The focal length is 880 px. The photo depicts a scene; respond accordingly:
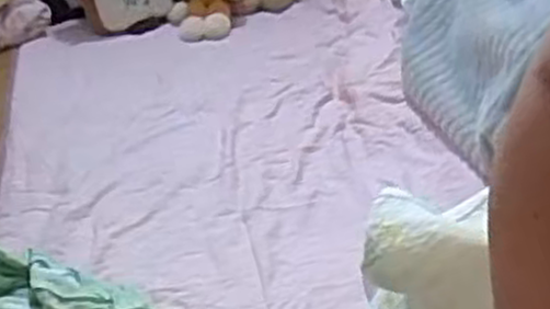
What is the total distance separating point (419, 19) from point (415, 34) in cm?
4.0

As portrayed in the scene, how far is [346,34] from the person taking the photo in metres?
1.519

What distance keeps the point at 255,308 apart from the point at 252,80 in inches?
23.92

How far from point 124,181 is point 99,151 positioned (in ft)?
0.295

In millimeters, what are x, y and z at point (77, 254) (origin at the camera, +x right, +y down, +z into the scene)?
(-213, 108, 926)

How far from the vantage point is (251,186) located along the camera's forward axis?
1063 mm

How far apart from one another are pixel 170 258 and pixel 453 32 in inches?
19.77

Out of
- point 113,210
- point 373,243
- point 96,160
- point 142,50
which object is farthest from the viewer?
point 142,50

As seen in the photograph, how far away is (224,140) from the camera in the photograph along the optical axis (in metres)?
1.168

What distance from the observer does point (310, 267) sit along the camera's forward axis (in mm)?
912

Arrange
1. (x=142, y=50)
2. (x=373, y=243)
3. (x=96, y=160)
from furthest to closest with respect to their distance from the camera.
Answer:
(x=142, y=50) > (x=96, y=160) > (x=373, y=243)

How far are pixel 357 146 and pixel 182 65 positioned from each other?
41.4 cm

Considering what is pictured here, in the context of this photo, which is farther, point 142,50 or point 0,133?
point 142,50

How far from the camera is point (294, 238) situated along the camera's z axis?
0.969 m

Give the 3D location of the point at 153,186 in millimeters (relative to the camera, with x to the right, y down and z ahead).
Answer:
(-149, 40, 1070)

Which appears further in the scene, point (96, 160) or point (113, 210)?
point (96, 160)

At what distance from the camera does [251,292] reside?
0.872 meters

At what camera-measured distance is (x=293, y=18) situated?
1.665 metres

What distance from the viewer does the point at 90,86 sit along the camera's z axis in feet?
4.431

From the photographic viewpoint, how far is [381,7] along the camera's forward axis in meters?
1.515

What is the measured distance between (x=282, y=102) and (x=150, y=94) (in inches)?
7.86

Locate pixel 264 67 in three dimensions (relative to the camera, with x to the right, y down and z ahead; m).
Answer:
(-0.019, -0.141, 1.441)
